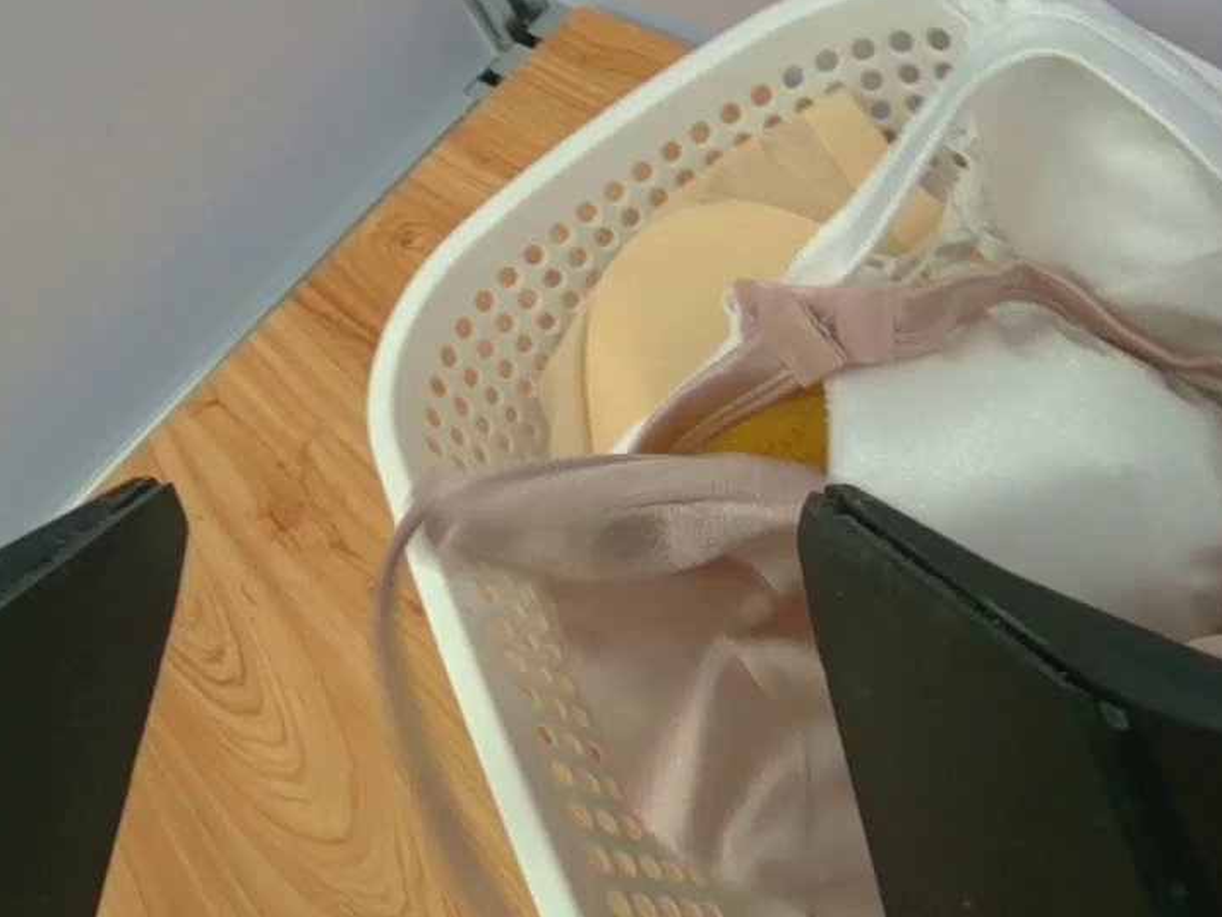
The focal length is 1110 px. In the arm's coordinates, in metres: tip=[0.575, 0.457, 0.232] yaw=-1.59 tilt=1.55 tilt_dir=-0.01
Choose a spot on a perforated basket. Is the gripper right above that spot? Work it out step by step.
Perforated basket: pixel (540, 204)
Going straight down, the gripper lands at: (769, 805)
Gap right in the picture ≈ -0.043 m
Gap up in the picture ≈ 0.201 m
Picture right, in the arm's axes = (cos(yaw), sin(yaw)) = (cos(-1.59), sin(-1.59)) = (-0.019, -1.000)
Picture up, in the arm's axes = (-sin(yaw), cos(yaw)) = (1.000, -0.019)
Move = gap right × picture right + gap up × picture up = -0.043 × (-0.019, -1.000) + 0.201 × (1.000, -0.019) = (0.202, 0.039) m
Target = tip + move = (0.575, 0.457) + (0.202, 0.039) = (0.777, 0.496) m
Length of the move = √(0.202² + 0.039²) = 0.206 m
Lined up (within 0.02 m)? 0.206 ≥ 0.02, so no
